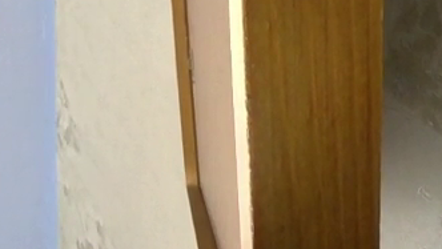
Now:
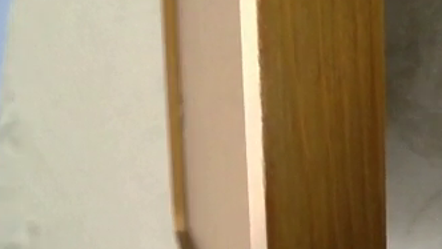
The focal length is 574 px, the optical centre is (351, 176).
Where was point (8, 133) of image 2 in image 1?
[69, 138]
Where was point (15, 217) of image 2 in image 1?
[84, 218]
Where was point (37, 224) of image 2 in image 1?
[103, 223]
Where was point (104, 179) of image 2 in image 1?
[152, 177]
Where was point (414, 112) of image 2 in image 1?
[439, 88]
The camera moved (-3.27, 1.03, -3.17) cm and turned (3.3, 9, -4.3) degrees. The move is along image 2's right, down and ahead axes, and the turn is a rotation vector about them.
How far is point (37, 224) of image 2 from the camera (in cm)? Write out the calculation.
In image 1: (103, 223)
Lens distortion: small
Corrected for the turn = (103, 223) rotated by (-3.3, -9, 4.3) degrees = (-19, 238)
Shift in x = -19 - 37 = -56 px
Pixels from centre = -19 - 351 = -370 px
Depth = (focal length * move right - pixels from centre * move ahead) / shift = (574 * (-3.27) - (-370) * (-3.17)) / (-56) = (-1876.98 - 1172.9) / (-56) = -3049.88 / (-56) = 54.5 cm
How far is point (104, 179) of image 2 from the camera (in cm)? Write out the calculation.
In image 1: (152, 177)
Lens distortion: small
Corrected for the turn = (152, 177) rotated by (-3.3, -9, 4.3) degrees = (43, 192)
Shift in x = 43 - 104 = -61 px
Pixels from centre = 43 - 351 = -308 px
Depth = (focal length * move right - pixels from centre * move ahead) / shift = (574 * (-3.27) - (-308) * (-3.17)) / (-61) = (-1876.98 - 976.36) / (-61) = -2853.34 / (-61) = 46.8 cm
